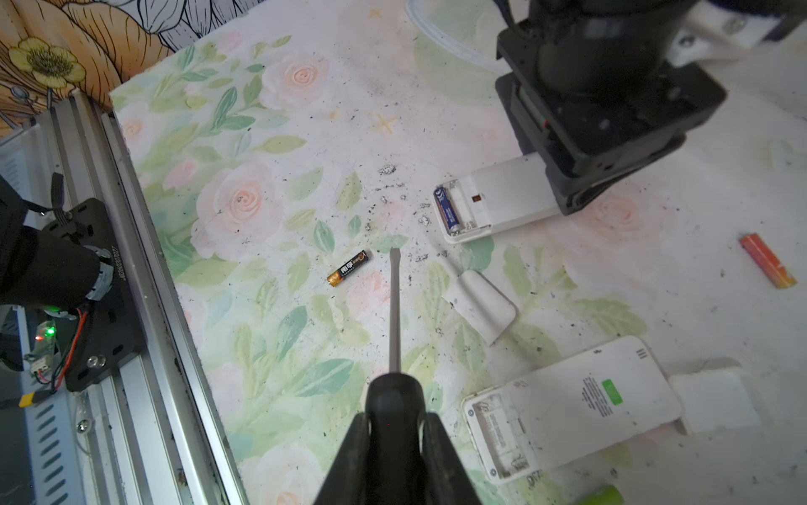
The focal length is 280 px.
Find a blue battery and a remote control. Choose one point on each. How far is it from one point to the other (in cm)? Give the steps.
Blue battery: at (448, 209), depth ≈ 23.6 cm
Remote control: at (507, 196), depth ≈ 23.1 cm
Gap across the image ≈ 4.8 cm
Depth gap = 23.6 − 23.1 = 0.5 cm
Total distance = √(gap across the image² + depth gap²) = √(4.8² + 0.5²) = 4.8 cm
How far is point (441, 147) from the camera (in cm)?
30.0
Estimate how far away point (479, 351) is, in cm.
23.0
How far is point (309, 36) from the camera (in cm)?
38.7
